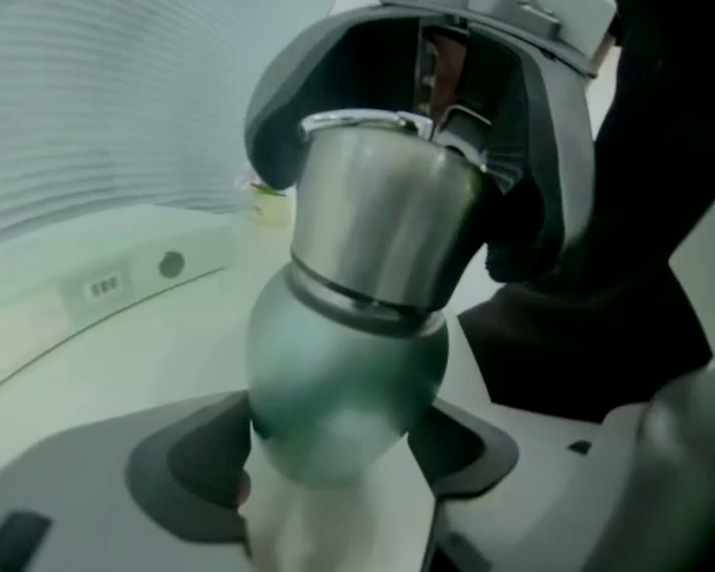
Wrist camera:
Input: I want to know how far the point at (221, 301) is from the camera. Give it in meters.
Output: 0.180 m.
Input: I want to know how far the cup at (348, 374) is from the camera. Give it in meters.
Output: 0.044 m.
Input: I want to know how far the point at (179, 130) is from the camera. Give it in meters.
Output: 0.282 m.
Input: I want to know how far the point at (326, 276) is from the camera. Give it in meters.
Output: 0.047 m.
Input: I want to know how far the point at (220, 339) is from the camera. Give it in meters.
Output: 0.139 m.
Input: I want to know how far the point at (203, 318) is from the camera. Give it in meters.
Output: 0.151 m.
